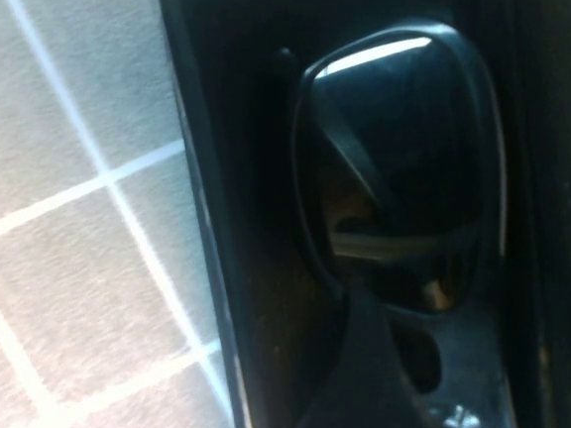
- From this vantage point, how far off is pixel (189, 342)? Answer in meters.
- 0.148m
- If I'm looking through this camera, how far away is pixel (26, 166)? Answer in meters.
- 0.137m
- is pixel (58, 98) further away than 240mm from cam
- nope
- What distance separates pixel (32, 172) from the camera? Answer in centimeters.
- 13.7cm
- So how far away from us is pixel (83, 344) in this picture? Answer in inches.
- 5.7in
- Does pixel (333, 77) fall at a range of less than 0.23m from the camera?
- yep
